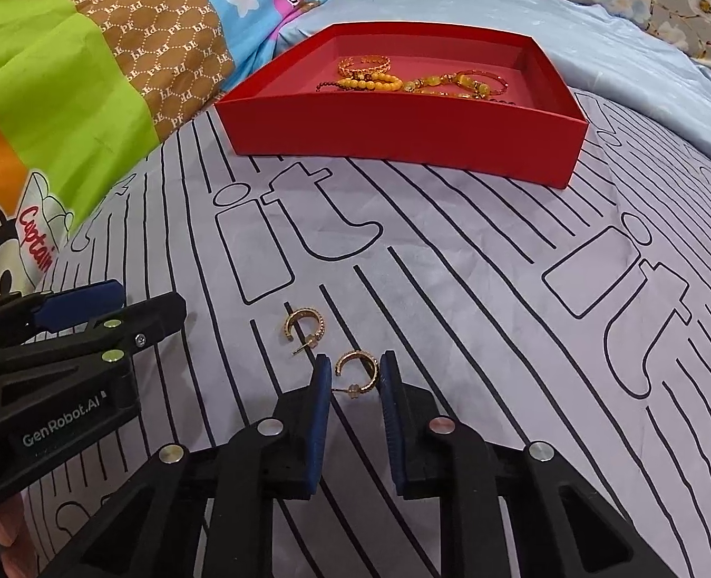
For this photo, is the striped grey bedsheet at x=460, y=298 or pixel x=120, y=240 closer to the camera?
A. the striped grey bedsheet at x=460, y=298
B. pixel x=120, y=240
A.

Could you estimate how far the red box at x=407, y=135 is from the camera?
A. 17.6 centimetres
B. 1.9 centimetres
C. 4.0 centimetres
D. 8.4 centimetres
A.

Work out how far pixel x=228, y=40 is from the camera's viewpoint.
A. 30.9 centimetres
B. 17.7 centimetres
A.

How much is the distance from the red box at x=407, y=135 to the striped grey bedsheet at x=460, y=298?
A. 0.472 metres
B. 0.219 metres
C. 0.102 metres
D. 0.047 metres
C.

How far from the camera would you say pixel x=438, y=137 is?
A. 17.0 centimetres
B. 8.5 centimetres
A.

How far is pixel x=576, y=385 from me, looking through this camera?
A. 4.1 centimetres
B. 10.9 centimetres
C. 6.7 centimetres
B.

